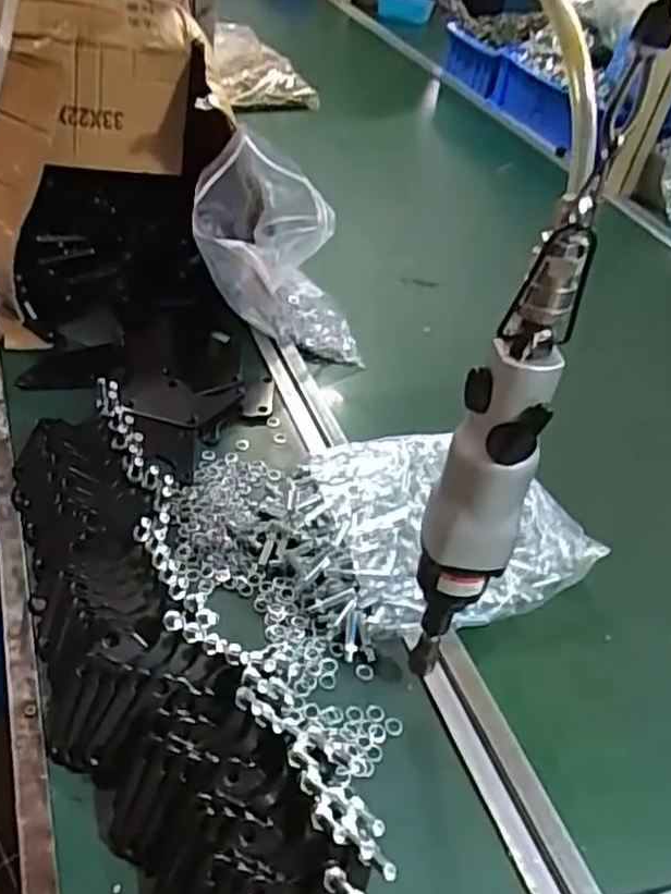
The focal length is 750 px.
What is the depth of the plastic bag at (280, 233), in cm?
74.1
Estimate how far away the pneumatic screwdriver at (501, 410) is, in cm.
40.9
